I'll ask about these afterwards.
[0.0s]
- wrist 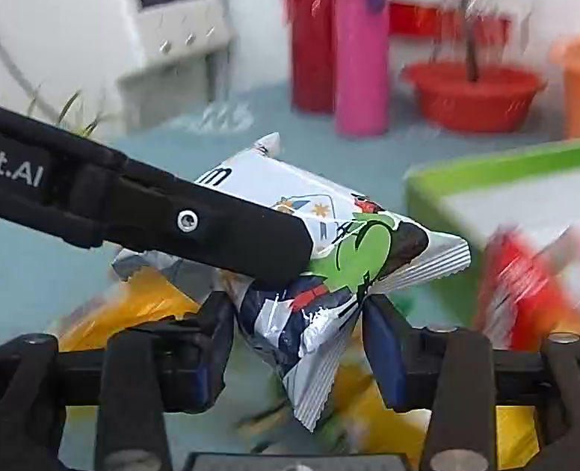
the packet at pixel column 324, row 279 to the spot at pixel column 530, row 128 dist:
60 cm
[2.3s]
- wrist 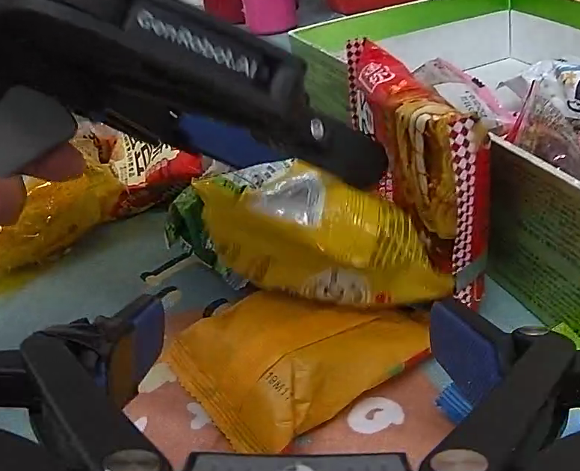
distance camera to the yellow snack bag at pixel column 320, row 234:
19 cm
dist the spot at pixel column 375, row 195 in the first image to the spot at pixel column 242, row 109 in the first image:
34 cm
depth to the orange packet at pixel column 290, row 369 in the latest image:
19 cm
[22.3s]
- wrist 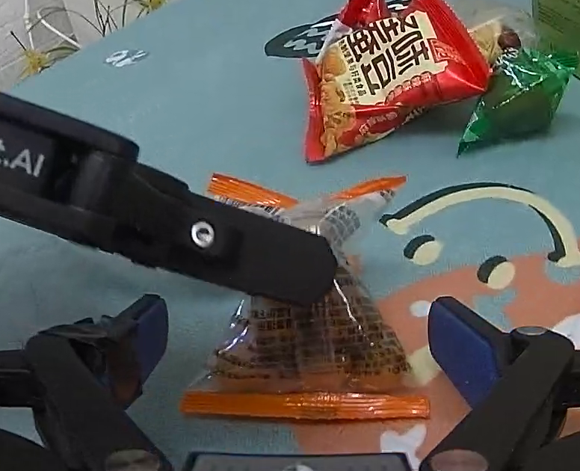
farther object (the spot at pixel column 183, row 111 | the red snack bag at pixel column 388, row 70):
the spot at pixel column 183, row 111
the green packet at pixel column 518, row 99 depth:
22 cm
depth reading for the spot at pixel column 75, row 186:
8 cm
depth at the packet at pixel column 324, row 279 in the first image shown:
14 cm
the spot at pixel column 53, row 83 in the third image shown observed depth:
44 cm
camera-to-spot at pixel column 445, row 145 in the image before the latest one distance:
17 cm
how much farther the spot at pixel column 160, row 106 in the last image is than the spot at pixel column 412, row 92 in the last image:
11 cm
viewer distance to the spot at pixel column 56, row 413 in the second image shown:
7 cm
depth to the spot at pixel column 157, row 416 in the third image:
17 cm
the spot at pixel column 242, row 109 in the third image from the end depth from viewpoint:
78 cm
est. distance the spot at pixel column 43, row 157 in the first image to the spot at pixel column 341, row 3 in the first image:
56 cm
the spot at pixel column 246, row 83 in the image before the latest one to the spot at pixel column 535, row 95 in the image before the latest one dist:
15 cm
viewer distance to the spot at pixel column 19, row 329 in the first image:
34 cm
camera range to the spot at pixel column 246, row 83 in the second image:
14 cm
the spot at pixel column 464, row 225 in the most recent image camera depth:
21 cm
